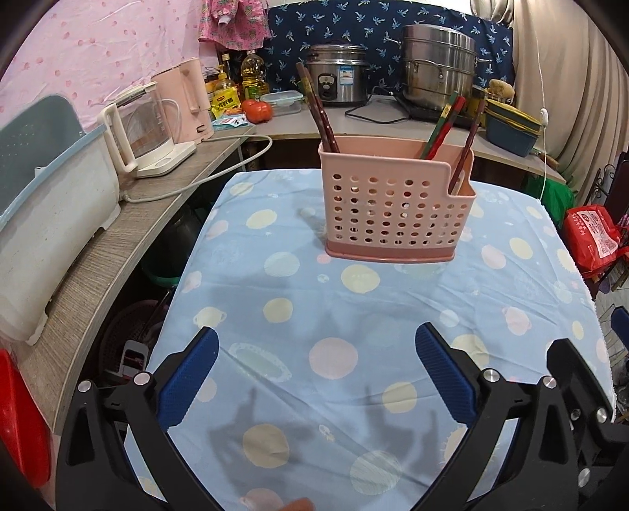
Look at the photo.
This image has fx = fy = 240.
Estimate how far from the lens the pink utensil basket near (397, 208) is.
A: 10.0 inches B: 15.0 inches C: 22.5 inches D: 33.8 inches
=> A
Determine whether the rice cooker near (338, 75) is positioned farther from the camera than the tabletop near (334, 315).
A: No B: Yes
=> B
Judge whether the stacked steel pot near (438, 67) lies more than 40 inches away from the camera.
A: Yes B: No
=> B
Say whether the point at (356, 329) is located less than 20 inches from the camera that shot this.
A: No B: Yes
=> B
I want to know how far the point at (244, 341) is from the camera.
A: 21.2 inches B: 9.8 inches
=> B
